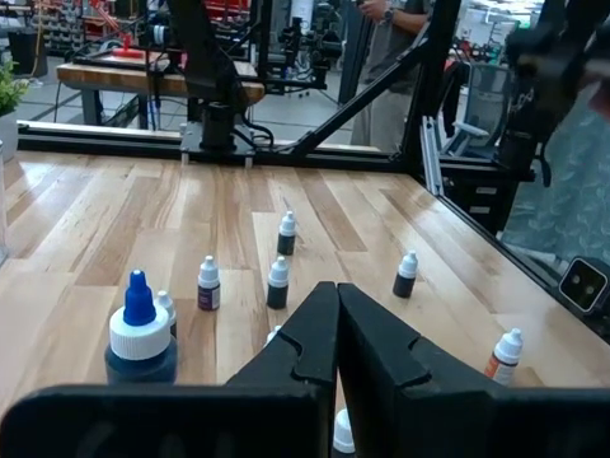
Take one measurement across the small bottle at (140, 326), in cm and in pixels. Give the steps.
True span ≈ 2.5 cm
Edges: (110, 327), (167, 326)
Span in the image = √((167 − 110)² + (327 − 326)²) = 57 px
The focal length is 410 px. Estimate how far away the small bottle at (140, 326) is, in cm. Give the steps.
Depth = focal length × true span / span in the image = 410 × 2.5 / 57 = 18.0 cm
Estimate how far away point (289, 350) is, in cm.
6.8
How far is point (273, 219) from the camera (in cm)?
54.1
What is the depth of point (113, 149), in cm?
68.1
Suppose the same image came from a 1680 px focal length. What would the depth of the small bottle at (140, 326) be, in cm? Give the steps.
Depth = focal length × true span / span in the image = 1680 × 2.5 / 57 = 73.7 cm
